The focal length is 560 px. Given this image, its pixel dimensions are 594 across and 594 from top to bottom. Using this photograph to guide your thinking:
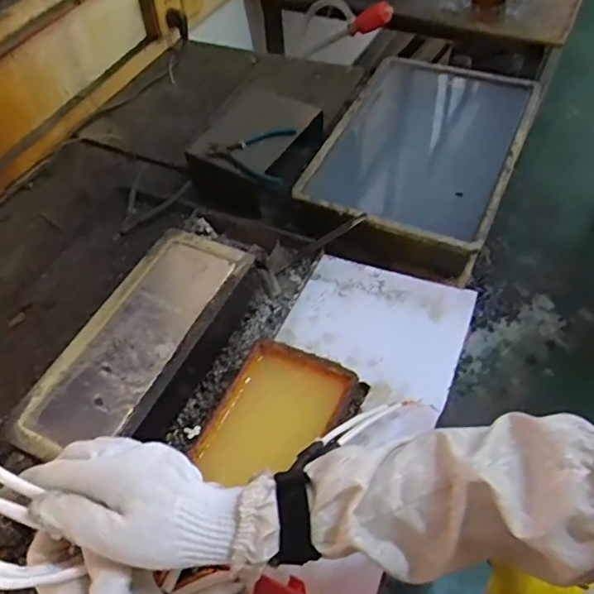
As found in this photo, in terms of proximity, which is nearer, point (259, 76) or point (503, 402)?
point (259, 76)

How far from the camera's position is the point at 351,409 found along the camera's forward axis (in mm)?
687

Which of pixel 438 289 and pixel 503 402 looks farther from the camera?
pixel 503 402

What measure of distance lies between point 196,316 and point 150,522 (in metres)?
0.36

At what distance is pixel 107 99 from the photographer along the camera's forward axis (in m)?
1.21

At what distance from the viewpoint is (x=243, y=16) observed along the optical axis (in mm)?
1645

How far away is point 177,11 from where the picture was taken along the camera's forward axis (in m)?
1.26

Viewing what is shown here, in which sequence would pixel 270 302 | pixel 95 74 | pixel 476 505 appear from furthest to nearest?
1. pixel 95 74
2. pixel 270 302
3. pixel 476 505

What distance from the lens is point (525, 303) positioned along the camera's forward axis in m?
1.94

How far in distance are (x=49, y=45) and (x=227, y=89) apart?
0.36m

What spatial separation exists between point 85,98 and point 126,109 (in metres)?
0.10

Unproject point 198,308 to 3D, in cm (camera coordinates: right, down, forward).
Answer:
(-12.4, 1.5, 69.7)

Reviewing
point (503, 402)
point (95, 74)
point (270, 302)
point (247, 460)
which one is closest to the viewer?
point (247, 460)

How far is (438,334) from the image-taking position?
788 millimetres

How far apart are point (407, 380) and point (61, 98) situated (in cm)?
87.5

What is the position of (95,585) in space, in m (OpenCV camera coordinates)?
(-0.128, 0.183, 0.353)

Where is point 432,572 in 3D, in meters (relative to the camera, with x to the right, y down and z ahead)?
(0.091, 0.186, 0.376)

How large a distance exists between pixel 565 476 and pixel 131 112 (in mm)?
1147

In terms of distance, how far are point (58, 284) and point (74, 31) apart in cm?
55.3

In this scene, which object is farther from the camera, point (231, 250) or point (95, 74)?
point (95, 74)

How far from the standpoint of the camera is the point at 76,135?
1135mm

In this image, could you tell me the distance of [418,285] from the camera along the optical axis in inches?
31.82

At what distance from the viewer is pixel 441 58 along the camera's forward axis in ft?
8.07
